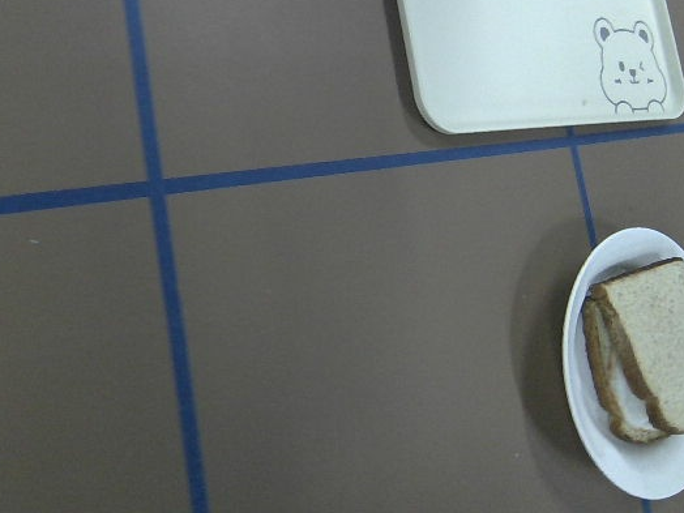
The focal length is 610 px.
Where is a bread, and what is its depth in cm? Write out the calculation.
Position in the image: (645, 323)
Opposite edges: (631, 272), (672, 434)
Span in pixels = √((672 - 631)² + (434 - 272)²) = 167 px
True span ≈ 13.3 cm
Depth = focal length · true span / span in pixels = 610 · 13.3 / 167 = 48.6 cm
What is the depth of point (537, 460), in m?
0.489
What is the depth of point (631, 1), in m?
0.651
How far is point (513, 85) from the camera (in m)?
0.540
